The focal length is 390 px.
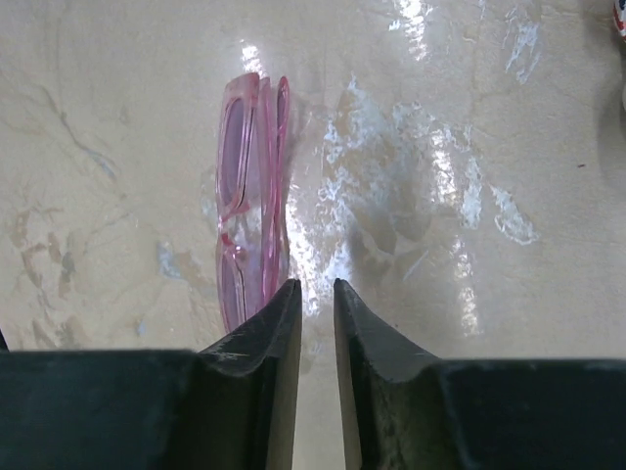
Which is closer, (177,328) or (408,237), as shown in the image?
(408,237)

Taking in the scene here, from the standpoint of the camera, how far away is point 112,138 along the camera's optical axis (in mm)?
214

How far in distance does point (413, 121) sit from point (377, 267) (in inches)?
2.92

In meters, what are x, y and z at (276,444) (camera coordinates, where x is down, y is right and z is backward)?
(0.036, -0.008, -0.067)

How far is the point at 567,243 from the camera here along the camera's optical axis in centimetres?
18.1

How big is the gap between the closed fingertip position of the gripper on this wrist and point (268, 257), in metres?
0.066

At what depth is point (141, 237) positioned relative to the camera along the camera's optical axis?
0.734ft

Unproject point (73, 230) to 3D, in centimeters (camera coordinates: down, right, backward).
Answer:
(-0.6, -15.0, -23.2)

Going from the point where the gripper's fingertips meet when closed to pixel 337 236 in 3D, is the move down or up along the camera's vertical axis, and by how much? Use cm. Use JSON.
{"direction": "up", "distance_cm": 2.0}

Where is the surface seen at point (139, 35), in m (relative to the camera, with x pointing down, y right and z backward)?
(-0.108, -0.095, -0.200)

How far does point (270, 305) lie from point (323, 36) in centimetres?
13.7

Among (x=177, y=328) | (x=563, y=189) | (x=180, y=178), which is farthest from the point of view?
(x=177, y=328)

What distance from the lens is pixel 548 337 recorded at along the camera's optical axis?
7.52 inches

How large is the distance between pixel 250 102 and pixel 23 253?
179mm

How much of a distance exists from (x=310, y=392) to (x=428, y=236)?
112mm

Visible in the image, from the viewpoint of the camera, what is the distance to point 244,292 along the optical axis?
0.216 metres

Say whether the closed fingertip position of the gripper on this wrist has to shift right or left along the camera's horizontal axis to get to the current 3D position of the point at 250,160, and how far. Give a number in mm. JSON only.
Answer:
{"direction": "left", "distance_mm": 35}

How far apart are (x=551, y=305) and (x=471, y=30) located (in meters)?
0.135

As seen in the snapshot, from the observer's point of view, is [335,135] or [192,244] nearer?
[335,135]

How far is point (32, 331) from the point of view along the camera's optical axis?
0.254 meters

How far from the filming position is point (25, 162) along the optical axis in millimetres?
228

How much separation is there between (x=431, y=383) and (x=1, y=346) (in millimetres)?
327

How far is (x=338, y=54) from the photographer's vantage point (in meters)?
0.183

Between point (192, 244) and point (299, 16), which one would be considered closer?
point (299, 16)

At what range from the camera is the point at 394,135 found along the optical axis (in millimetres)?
186

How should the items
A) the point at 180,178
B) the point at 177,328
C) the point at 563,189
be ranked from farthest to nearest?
the point at 177,328 > the point at 180,178 > the point at 563,189

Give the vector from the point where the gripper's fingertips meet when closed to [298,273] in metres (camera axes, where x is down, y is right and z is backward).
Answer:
(0.000, -0.011, -0.060)
